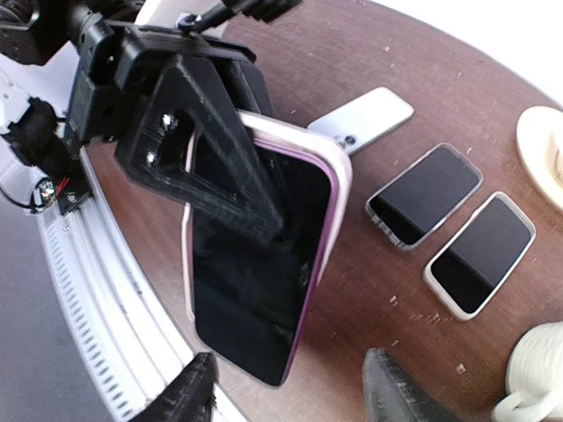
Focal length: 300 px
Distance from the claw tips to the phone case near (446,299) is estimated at 232 millimetres.
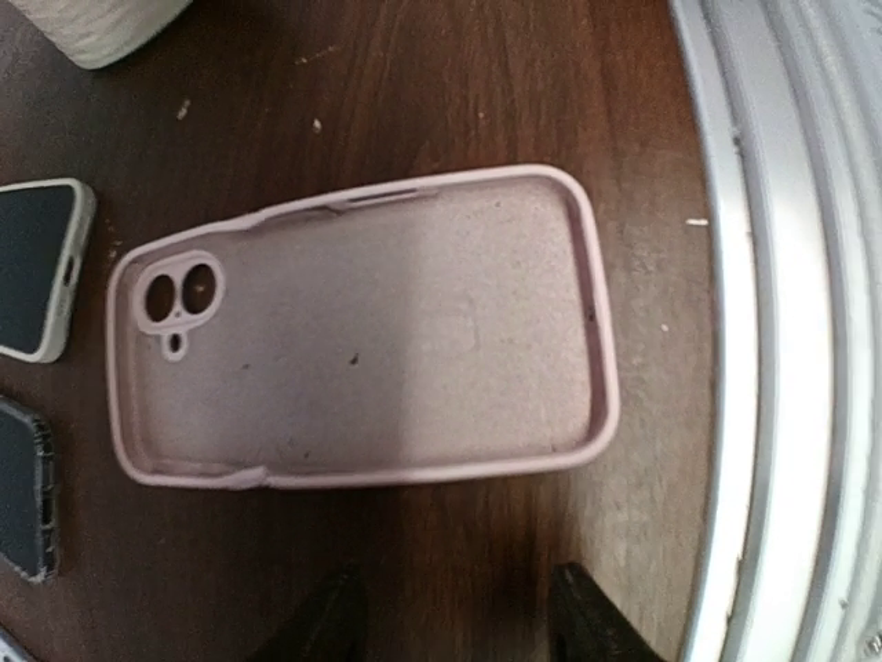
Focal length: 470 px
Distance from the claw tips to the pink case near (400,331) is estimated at 65 millimetres.
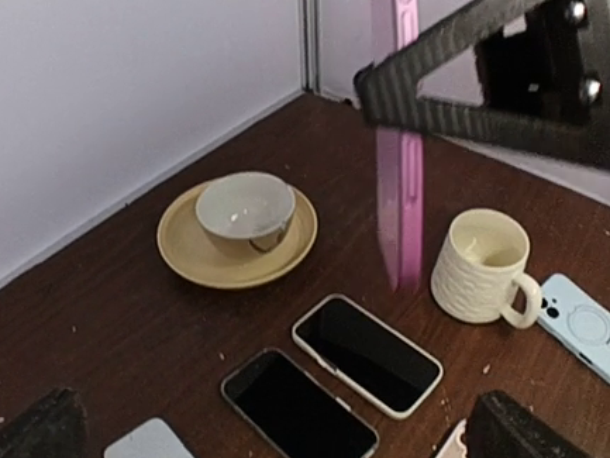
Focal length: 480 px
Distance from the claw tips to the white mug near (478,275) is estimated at 397 millimetres.
